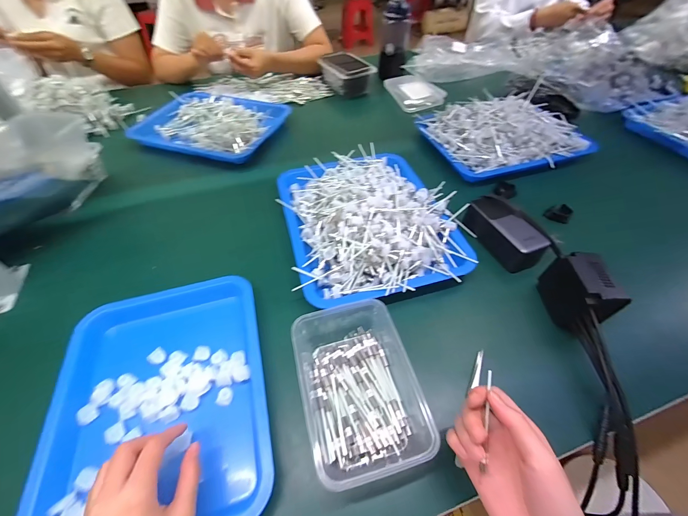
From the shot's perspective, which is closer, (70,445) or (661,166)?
(70,445)

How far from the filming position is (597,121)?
812 mm

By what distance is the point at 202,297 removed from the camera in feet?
1.358

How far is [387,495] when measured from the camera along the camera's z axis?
0.306m

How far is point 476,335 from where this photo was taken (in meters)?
0.419

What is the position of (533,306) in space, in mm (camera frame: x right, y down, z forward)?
(272, 70, 422)

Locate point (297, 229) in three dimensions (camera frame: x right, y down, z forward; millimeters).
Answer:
(-78, -48, 488)

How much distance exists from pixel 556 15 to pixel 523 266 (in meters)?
1.173

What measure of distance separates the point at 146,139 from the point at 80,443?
652mm

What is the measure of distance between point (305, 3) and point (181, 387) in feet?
3.666

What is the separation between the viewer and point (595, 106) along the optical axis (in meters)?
0.768

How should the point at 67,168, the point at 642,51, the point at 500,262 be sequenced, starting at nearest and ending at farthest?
the point at 500,262, the point at 67,168, the point at 642,51

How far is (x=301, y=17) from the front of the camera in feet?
3.087

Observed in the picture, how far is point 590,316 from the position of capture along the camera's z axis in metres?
0.353

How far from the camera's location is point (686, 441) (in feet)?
3.333

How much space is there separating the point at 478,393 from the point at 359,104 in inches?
33.60

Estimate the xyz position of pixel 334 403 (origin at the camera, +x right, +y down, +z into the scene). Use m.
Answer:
(-0.011, 0.161, 0.327)

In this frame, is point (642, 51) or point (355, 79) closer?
point (355, 79)

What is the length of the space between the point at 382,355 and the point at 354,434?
0.091m

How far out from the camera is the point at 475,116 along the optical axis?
63.0 centimetres

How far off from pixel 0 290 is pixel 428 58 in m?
1.093

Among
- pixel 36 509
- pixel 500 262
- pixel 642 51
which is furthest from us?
pixel 642 51

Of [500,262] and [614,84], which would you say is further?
[614,84]
